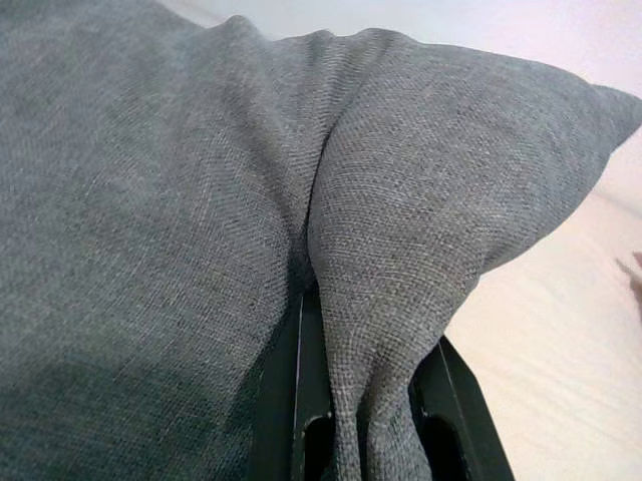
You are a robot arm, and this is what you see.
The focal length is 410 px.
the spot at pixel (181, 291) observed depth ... 8.7 centimetres.
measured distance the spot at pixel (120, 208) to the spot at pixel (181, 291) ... 2.4 centimetres.
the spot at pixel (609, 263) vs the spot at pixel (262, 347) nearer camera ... The spot at pixel (262, 347).
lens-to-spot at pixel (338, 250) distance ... 8.0 centimetres.
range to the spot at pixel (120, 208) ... 9.2 centimetres.
